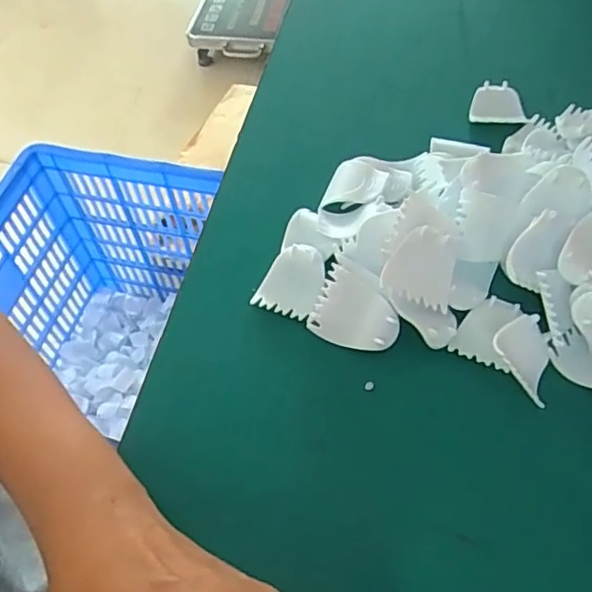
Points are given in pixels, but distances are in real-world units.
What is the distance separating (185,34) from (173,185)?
0.878m

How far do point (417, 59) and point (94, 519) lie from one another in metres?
0.731

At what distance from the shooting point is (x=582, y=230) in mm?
335

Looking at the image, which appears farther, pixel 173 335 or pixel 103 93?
pixel 103 93

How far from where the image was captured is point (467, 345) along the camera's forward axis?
0.334 meters

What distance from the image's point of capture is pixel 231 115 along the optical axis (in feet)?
4.571

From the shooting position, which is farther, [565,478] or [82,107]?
[82,107]

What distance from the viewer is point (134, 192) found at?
94.6cm

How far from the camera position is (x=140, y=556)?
0.230 meters

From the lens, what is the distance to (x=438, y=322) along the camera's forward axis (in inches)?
13.05

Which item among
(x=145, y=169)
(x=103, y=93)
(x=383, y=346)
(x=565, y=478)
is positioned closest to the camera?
(x=565, y=478)

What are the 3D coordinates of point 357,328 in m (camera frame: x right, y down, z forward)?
(0.034, 0.018, 0.336)

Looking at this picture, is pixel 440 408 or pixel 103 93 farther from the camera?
pixel 103 93

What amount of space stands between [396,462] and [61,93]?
1.743 meters

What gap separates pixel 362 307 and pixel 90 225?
81.9cm

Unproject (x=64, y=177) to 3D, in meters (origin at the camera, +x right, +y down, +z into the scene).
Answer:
(-0.365, -0.187, 0.948)

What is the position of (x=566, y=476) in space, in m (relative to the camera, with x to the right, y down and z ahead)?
(0.133, 0.089, 0.297)

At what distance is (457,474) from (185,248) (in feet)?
2.647

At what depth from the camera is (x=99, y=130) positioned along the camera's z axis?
5.707 ft

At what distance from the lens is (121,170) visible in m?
0.905

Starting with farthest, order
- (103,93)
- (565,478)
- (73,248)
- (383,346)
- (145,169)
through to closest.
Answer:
(103,93), (73,248), (145,169), (383,346), (565,478)

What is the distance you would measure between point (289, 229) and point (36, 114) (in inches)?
65.05

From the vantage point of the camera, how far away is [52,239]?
1019 mm
